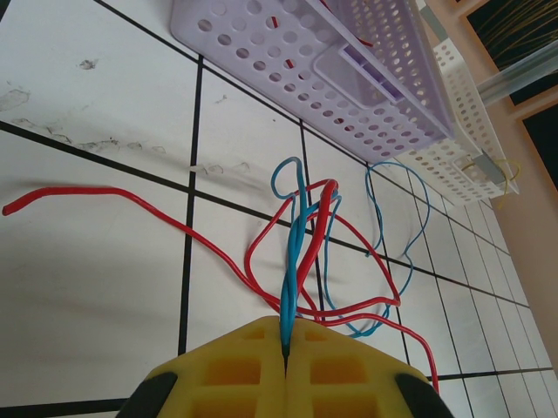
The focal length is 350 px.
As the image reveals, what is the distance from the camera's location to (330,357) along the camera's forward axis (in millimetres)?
72

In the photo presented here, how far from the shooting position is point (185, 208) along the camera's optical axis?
180mm

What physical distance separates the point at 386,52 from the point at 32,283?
0.41 metres

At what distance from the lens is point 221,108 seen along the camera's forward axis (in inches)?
9.06

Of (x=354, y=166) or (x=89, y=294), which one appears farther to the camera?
(x=354, y=166)

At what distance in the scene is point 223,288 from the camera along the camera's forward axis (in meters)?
0.18

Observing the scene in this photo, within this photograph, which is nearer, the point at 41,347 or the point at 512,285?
the point at 41,347

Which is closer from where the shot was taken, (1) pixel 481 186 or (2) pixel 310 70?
(2) pixel 310 70

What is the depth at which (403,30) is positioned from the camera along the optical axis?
392 mm

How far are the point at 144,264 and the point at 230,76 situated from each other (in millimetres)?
157

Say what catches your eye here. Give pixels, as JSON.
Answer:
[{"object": "blue cable", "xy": [291, 261]}, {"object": "red cable", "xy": [323, 214]}]

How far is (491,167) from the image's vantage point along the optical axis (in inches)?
16.08

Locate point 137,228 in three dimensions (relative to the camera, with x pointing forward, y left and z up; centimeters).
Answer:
(15.8, 6.4, -0.8)

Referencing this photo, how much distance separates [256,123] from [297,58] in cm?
5.2

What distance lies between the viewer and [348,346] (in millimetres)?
74

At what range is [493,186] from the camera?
45.6 centimetres

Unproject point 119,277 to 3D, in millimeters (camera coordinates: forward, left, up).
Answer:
(144, 66, -28)

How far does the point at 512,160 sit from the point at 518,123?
0.300ft
